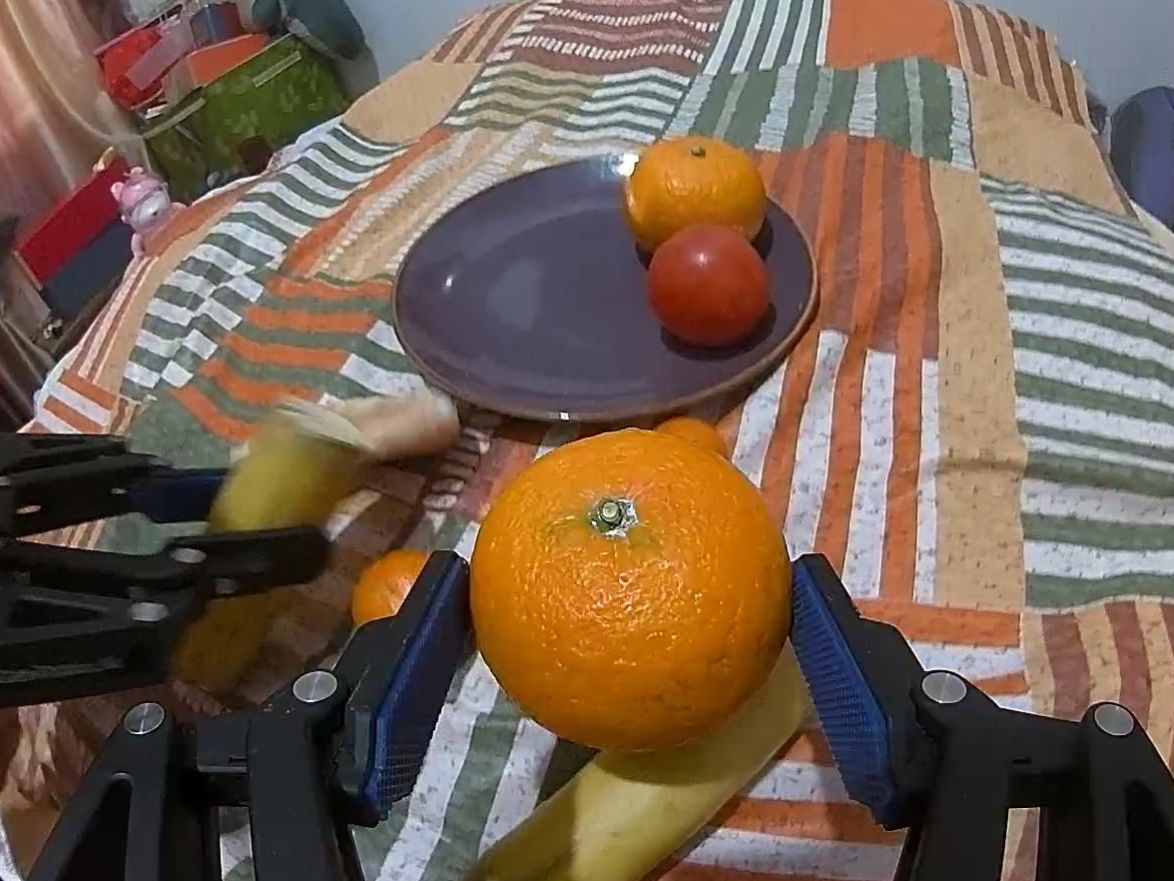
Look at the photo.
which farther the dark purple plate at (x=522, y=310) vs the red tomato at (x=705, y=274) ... The dark purple plate
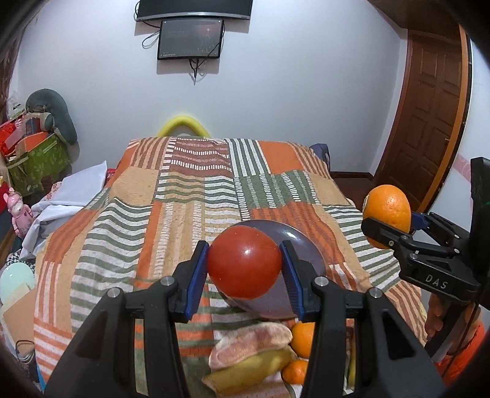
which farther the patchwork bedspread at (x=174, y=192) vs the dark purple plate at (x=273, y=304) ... The patchwork bedspread
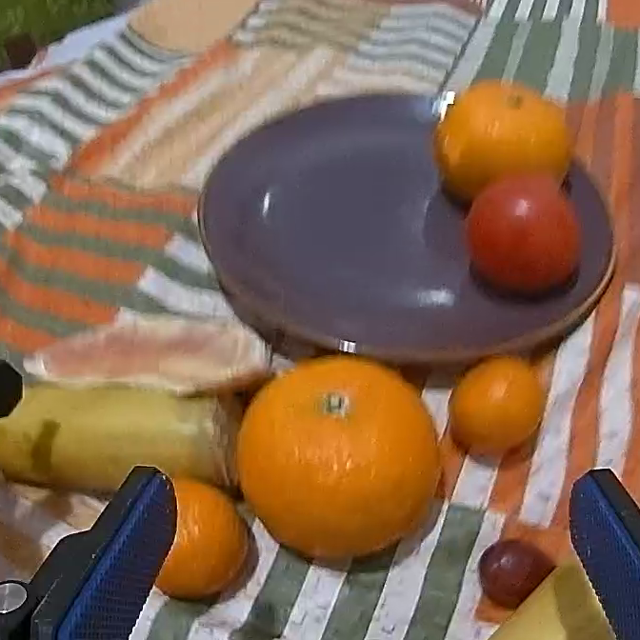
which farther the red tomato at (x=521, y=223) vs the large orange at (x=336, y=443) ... The red tomato
